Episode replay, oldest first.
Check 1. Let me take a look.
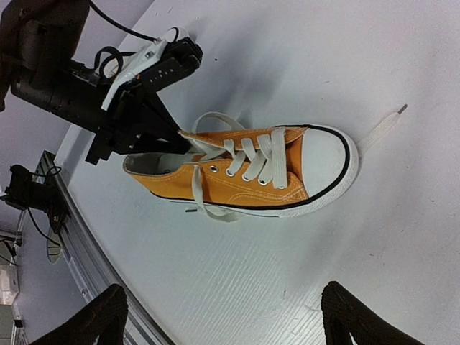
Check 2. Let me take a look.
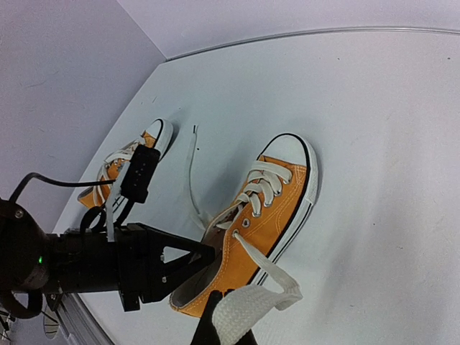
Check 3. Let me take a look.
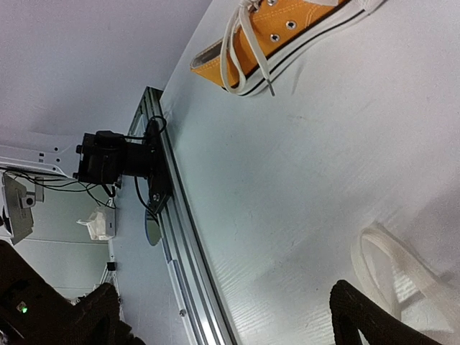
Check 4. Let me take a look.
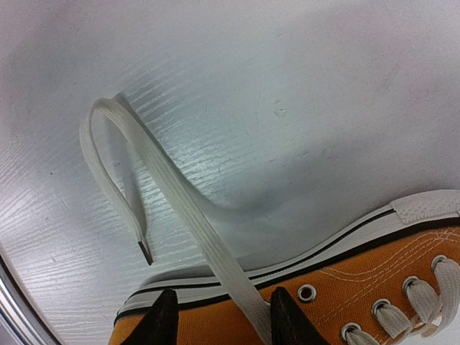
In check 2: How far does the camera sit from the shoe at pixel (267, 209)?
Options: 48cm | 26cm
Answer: 26cm
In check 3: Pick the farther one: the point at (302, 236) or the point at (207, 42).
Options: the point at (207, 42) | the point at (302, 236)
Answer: the point at (207, 42)
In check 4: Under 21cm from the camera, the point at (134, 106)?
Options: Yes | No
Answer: Yes
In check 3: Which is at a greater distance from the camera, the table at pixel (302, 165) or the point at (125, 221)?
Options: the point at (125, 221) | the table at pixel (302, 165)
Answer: the point at (125, 221)
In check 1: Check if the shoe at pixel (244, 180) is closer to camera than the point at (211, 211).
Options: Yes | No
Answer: Yes
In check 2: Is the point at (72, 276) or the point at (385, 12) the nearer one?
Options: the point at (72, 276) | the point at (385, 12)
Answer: the point at (72, 276)
